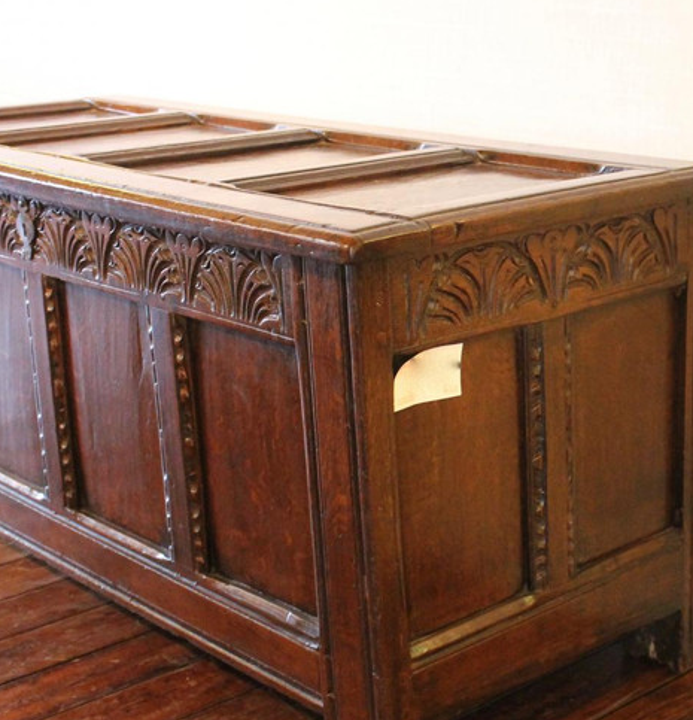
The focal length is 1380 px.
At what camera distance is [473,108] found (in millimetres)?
2780

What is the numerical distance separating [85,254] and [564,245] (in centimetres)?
86

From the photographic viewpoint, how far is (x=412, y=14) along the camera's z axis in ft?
9.38

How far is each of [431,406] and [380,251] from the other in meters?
0.31

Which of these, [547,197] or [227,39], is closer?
[547,197]

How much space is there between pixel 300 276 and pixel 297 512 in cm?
42

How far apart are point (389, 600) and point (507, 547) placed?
27cm

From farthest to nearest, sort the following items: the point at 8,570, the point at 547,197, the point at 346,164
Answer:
the point at 8,570 → the point at 346,164 → the point at 547,197

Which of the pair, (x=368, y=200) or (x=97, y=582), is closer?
(x=368, y=200)

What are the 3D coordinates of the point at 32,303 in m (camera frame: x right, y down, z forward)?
(-0.60, -0.11, 2.64)

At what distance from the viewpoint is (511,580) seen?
222cm

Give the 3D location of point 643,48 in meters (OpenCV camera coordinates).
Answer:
(0.52, -0.55, 2.40)

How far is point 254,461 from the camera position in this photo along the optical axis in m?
2.21

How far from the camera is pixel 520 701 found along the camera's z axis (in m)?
2.42

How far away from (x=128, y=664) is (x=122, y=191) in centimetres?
94

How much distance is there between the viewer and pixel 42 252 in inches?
101

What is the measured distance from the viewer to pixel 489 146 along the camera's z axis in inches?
100

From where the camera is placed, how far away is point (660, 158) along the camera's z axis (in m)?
2.37

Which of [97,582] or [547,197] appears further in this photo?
[97,582]

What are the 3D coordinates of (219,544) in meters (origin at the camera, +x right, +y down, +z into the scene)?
(-0.22, 0.32, 2.36)

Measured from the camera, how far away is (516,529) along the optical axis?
2207mm

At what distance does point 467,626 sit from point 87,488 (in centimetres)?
90

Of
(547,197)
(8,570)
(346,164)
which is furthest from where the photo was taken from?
(8,570)
